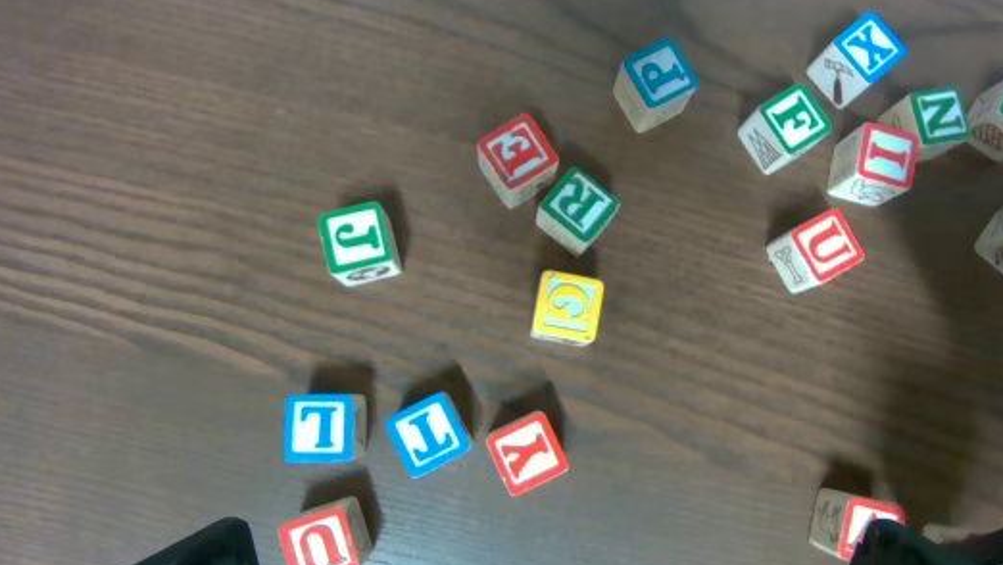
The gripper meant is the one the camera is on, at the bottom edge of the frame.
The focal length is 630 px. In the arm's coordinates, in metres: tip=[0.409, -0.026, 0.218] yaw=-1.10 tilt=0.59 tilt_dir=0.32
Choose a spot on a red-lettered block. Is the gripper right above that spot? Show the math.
Red-lettered block: pixel (527, 450)
Going straight down, the gripper lands at: (504, 462)
Error right in the picture ≈ 0.011 m
Error up in the picture ≈ 0.006 m
Picture right, in the arm's axes = (cos(yaw), sin(yaw)) = (cos(-1.10), sin(-1.10)) = (0.454, -0.891)
Picture up, in the arm's axes = (-sin(yaw), cos(yaw)) = (0.891, 0.454)
Move = error right · picture right + error up · picture up = 0.011 · (0.454, -0.891) + 0.006 · (0.891, 0.454) = (0.010, -0.007) m
Goal = tip + move = (0.409, -0.026) + (0.010, -0.007) = (0.419, -0.033) m
Distance to move = √(0.010² + (-0.007)²) = 0.012 m
Lined up (within 0.02 m)? 0.012 < 0.02, so yes
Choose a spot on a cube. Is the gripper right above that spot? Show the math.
Cube: pixel (786, 125)
Going straight down, the gripper lands at: (504, 462)
Error right in the picture ≈ 0.137 m
Error up in the picture ≈ 0.167 m
Picture right, in the arm's axes = (cos(yaw), sin(yaw)) = (cos(-1.10), sin(-1.10)) = (0.454, -0.891)
Picture up, in the arm's axes = (-sin(yaw), cos(yaw)) = (0.891, 0.454)
Move = error right · picture right + error up · picture up = 0.137 · (0.454, -0.891) + 0.167 · (0.891, 0.454) = (0.211, -0.046) m
Goal = tip + move = (0.409, -0.026) + (0.211, -0.046) = (0.620, -0.072) m
Distance to move = √(0.211² + (-0.046)²) = 0.216 m
Lined up (within 0.02 m)? 0.216 ≥ 0.02, so no
